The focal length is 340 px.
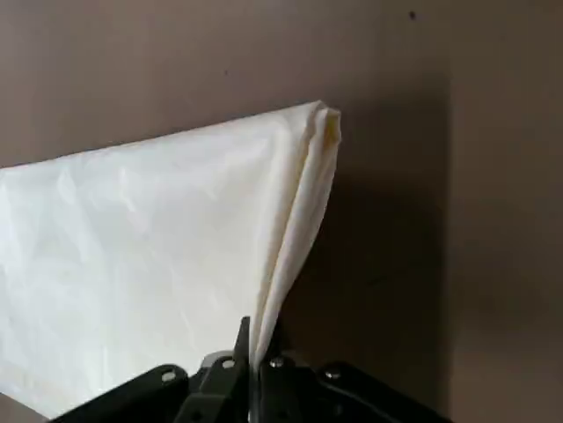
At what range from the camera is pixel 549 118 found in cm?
12.1

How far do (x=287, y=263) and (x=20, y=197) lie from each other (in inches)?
11.51

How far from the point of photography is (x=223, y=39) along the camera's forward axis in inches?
7.56

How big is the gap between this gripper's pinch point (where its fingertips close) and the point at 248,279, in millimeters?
37

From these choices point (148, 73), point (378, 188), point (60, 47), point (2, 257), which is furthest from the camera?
point (2, 257)

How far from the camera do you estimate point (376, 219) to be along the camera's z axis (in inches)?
6.15

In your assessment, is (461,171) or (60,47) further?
(60,47)

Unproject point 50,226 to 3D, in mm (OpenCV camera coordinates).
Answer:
(-193, 11, 281)

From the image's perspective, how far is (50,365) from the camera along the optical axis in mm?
295

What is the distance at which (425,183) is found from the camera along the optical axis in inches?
5.69

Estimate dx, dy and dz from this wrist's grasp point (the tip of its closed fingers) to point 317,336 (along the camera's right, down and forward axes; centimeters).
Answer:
(2.6, 0.9, 2.0)

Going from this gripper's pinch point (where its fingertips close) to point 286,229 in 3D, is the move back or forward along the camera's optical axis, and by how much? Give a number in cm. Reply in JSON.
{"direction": "back", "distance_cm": 2.2}

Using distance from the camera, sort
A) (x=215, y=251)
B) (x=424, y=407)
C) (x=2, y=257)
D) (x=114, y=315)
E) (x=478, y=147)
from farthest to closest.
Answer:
(x=2, y=257)
(x=114, y=315)
(x=215, y=251)
(x=478, y=147)
(x=424, y=407)

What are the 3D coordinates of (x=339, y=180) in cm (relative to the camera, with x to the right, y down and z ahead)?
(2.7, -1.6, 16.4)

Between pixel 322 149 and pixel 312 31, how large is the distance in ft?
0.228

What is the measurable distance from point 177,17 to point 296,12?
85 mm

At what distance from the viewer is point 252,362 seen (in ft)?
0.384

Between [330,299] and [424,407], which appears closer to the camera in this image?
[424,407]

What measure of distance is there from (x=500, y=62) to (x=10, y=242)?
38.9 cm

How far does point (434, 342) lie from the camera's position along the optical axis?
5.78 inches

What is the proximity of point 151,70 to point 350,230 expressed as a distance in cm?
16.7

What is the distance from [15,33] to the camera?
0.308m

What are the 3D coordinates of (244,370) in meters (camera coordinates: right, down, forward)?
(-0.012, 0.050, 0.107)

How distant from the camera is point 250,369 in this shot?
11.5 centimetres

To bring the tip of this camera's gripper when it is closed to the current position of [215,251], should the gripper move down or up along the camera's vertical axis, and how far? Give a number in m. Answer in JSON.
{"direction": "up", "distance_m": 0.032}

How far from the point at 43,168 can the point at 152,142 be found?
13.1 centimetres

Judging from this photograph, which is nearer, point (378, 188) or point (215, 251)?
point (378, 188)
